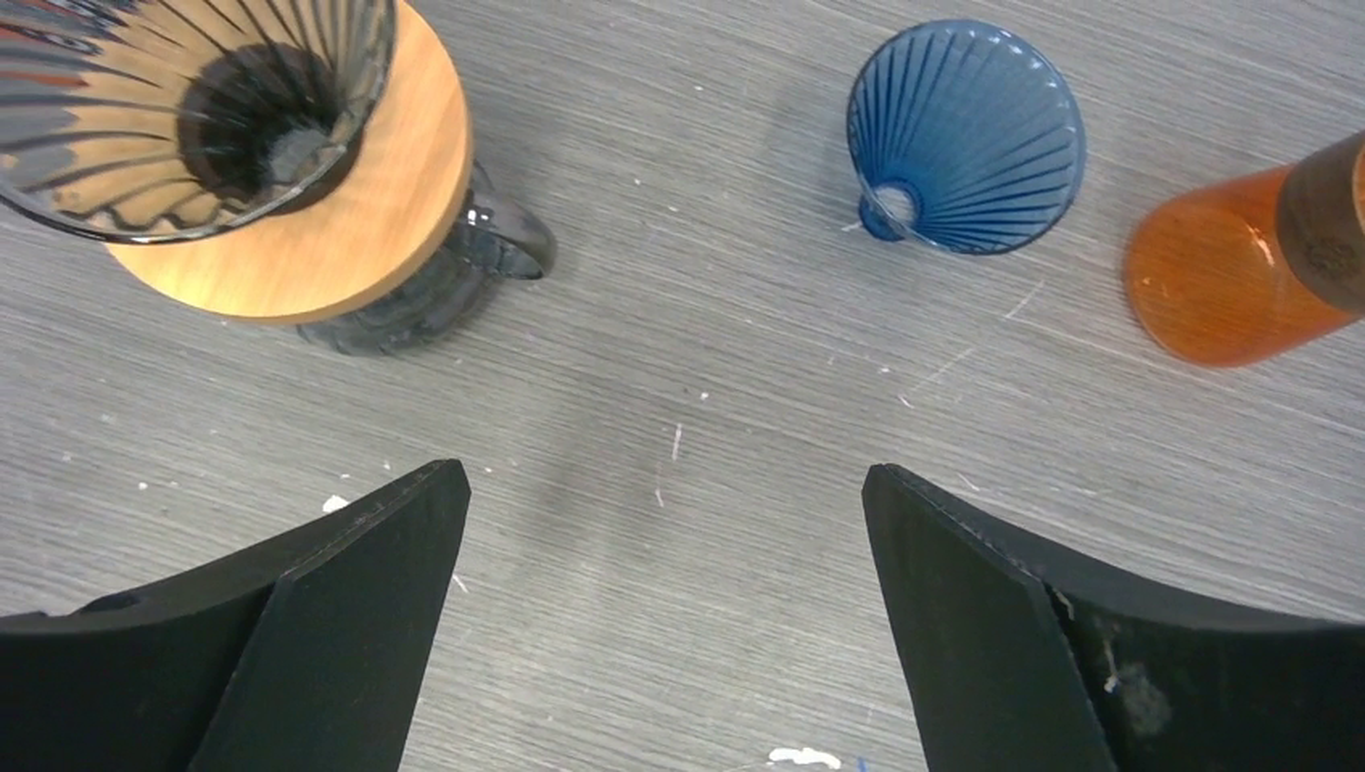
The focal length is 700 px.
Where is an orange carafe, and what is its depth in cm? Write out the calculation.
Location: (1243, 272)
Endpoints: (1234, 180), (1292, 346)
Size in the image = √((1292 − 1234)² + (346 − 180)²) = 176 px
Actual size ≈ 7.6 cm
Distance from the camera = focal length × actual size / size in the image = 700 × 7.6 / 176 = 30.2 cm
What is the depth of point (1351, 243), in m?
0.249
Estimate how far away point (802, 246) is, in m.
0.336
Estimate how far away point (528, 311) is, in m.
0.323
